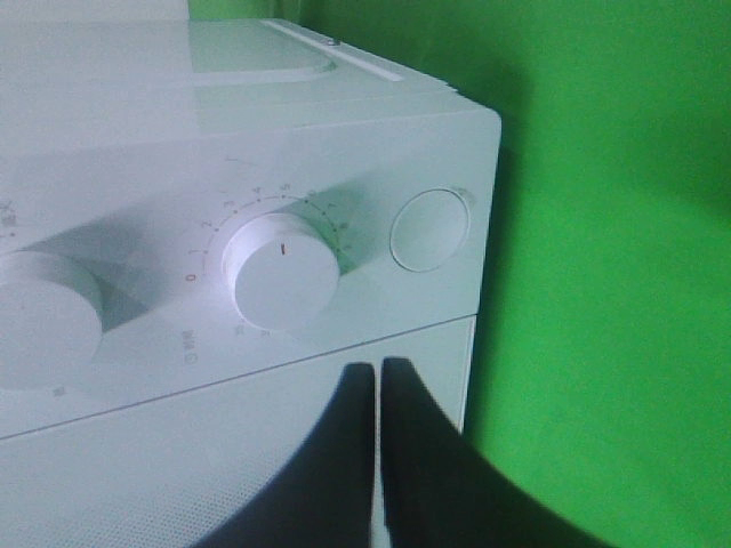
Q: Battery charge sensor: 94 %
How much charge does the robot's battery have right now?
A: 94 %
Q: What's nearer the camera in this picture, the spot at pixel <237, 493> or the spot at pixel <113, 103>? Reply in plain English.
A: Pretty sure it's the spot at pixel <113, 103>.
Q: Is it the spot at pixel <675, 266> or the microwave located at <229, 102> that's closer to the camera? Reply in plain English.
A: The spot at pixel <675, 266> is closer to the camera.
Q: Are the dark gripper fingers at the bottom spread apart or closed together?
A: Closed together
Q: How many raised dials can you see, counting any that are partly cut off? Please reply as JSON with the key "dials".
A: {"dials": 2}
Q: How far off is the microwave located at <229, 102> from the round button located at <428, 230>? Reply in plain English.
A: I get 8.6 centimeters.
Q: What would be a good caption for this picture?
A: A white appliance with dials and a perforated panel sits on a green surface, with dark gripper fingers in front.
